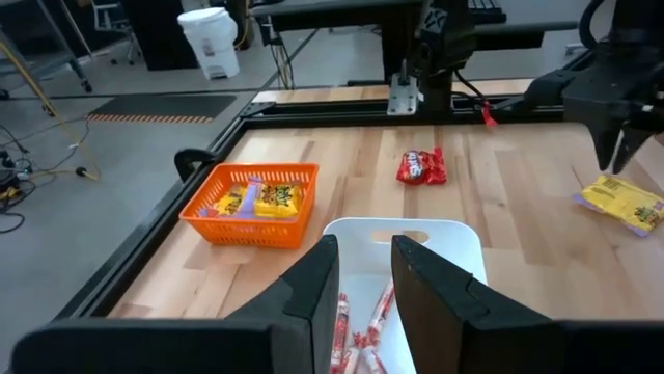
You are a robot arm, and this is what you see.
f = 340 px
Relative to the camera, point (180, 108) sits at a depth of 2.990 metres.
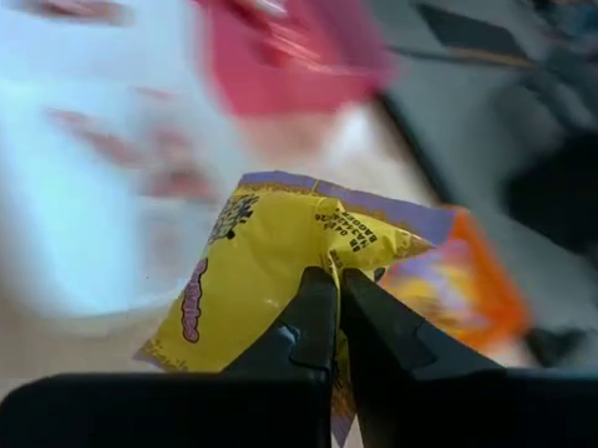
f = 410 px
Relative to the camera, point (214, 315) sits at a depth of 0.110 metres.
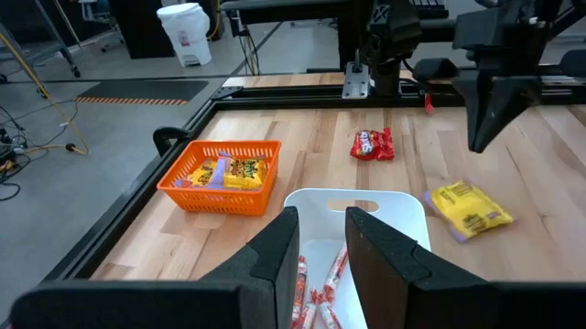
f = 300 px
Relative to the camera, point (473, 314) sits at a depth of 0.041 metres.
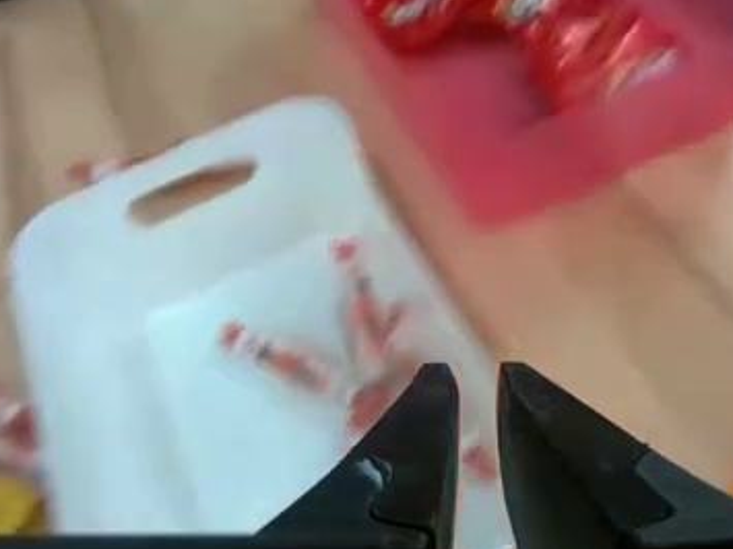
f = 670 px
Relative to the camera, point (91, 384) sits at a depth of 0.267 metres.
